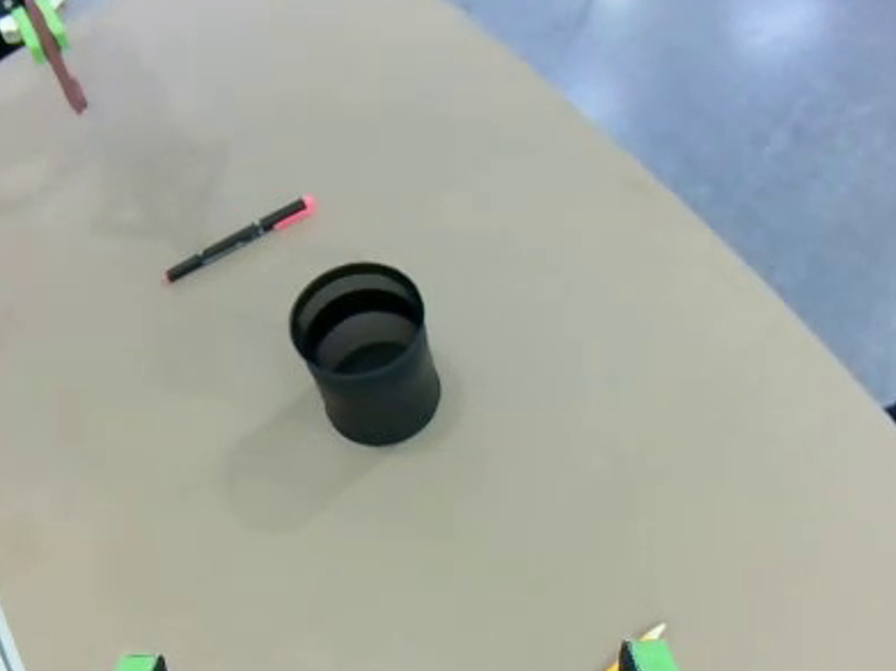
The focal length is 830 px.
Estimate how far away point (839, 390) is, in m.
0.526
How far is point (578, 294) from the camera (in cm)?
59.1
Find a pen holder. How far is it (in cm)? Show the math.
Location: (358, 321)
Edge pixels: (333, 269), (412, 437)
Span in the image = √((412 − 333)² + (437 − 269)²) = 186 px
Physical span ≈ 12.3 cm
Distance = focal length × physical span ÷ span in the image = 830 × 12.3 ÷ 186 = 54.9 cm
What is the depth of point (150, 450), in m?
0.591
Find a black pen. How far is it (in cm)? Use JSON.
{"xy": [301, 207], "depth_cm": 65.9}
